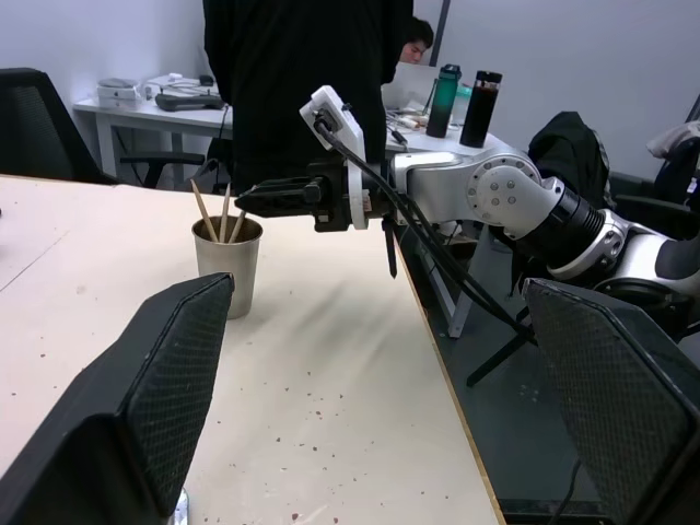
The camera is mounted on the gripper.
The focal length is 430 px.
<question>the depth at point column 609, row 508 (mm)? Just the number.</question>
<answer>70</answer>
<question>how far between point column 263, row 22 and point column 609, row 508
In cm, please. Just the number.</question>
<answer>102.4</answer>
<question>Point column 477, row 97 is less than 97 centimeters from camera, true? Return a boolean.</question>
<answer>false</answer>
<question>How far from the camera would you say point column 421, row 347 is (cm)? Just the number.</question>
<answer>42.6</answer>
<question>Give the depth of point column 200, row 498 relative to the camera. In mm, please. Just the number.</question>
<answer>257</answer>
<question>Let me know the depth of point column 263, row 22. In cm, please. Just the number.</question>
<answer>90.4</answer>
